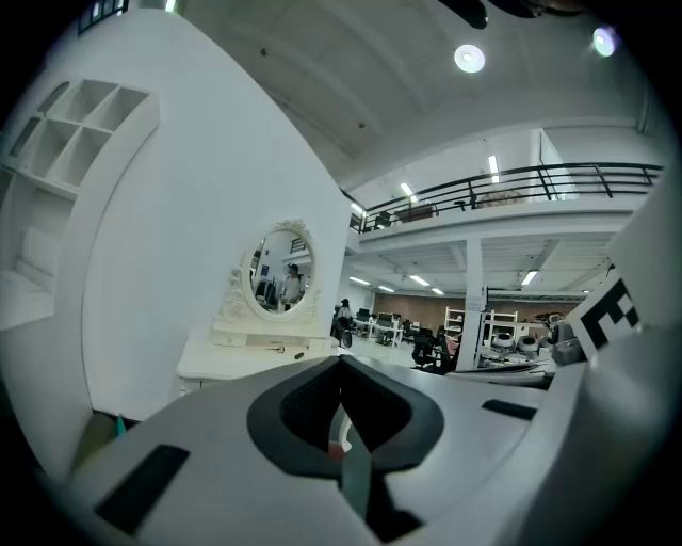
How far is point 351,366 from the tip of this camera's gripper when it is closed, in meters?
0.02

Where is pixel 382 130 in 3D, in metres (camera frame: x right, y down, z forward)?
(1.138, -3.809, 3.338)

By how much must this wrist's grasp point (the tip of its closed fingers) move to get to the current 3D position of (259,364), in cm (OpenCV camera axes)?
(-36.0, 34.3, 51.3)

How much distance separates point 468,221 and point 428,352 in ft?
9.17

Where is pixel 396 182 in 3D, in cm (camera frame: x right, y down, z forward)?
(182.3, -289.6, 450.4)

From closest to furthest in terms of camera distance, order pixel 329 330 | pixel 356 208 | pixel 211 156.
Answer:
pixel 211 156
pixel 329 330
pixel 356 208

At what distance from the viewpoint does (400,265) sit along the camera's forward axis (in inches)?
178.72

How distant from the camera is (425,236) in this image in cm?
265.7

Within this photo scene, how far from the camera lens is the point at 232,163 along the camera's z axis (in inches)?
30.87

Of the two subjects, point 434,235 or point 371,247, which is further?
point 371,247

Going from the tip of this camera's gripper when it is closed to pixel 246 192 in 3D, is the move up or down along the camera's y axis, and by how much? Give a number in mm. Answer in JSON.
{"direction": "up", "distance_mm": 567}

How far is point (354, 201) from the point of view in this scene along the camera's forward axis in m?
3.83

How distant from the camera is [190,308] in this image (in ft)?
2.21

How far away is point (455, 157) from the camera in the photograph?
3.09 m

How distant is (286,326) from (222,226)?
2.459 feet

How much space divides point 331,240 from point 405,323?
17.373 feet

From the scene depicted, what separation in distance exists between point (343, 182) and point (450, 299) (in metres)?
5.45

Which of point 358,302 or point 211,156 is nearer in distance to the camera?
point 211,156

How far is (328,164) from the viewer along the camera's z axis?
14.427 feet

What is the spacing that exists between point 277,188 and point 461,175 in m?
5.10

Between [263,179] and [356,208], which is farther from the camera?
[356,208]

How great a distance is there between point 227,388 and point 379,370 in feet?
0.26

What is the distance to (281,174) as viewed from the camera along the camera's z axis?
3.334ft

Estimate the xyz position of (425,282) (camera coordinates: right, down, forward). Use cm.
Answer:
(280.7, 22.7, 484.6)

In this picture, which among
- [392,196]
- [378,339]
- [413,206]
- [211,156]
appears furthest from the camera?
[378,339]

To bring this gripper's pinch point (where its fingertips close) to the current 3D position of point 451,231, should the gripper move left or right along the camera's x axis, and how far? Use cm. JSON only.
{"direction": "right", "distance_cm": 184.9}

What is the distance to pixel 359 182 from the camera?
433.1 cm
